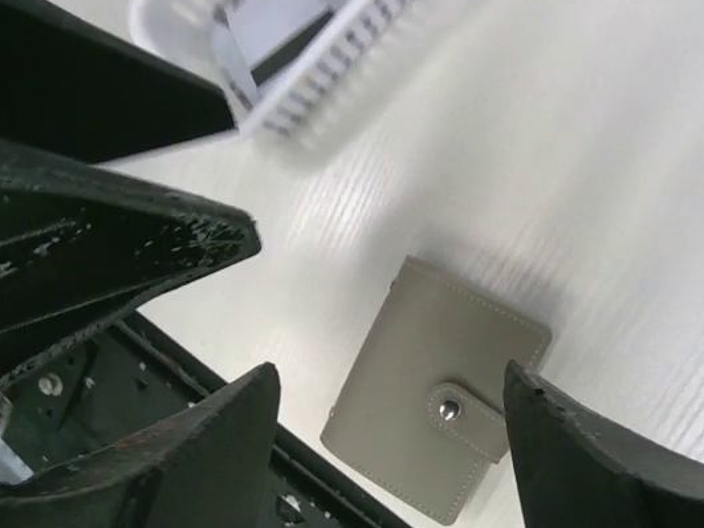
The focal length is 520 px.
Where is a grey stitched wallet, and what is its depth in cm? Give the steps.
Location: (418, 419)
Opposite edges: (388, 490), (485, 297)
Span in the image = √((485 - 388)² + (490 - 297)²) = 216 px
Physical span ≈ 10.2 cm
Depth = focal length · physical span / span in the image = 520 · 10.2 / 216 = 24.6 cm
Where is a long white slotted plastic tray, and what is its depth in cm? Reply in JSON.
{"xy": [170, 15], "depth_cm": 27.2}
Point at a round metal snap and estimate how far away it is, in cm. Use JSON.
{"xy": [450, 410], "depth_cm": 23.3}
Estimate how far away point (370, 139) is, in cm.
26.4
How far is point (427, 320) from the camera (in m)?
0.240
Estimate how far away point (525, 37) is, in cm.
23.7
